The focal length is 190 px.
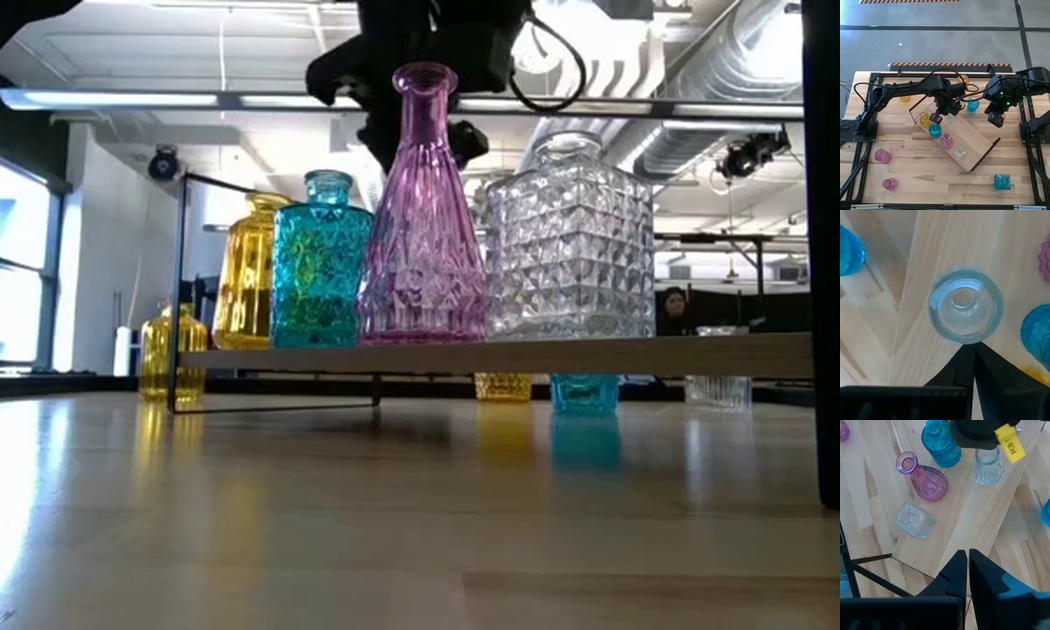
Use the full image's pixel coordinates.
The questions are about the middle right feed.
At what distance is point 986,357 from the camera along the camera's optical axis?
8.1 centimetres

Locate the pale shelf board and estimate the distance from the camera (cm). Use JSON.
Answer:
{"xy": [1015, 245], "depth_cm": 19.4}

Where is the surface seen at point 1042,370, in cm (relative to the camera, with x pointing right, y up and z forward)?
(11.4, -6.4, 21.2)

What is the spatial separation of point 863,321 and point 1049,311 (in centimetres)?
23.0

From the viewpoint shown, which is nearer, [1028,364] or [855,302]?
[1028,364]

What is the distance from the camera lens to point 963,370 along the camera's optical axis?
0.069 meters

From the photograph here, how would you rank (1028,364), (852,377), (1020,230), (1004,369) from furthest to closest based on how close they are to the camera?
(852,377) → (1028,364) → (1020,230) → (1004,369)

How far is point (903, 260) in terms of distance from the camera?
24.9cm

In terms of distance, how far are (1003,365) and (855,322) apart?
24.2 centimetres

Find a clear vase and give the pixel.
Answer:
(966, 310)

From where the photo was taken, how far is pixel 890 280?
25.4 centimetres

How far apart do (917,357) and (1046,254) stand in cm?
17.4

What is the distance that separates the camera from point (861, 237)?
0.249 m

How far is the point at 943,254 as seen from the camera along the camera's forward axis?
20.1 centimetres

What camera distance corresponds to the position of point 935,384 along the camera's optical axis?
60 mm

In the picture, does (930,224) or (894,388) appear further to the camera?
(930,224)

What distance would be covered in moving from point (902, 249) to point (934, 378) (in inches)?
8.52

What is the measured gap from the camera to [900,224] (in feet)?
0.795

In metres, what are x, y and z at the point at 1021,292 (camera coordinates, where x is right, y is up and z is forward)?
(0.083, 0.025, 0.201)
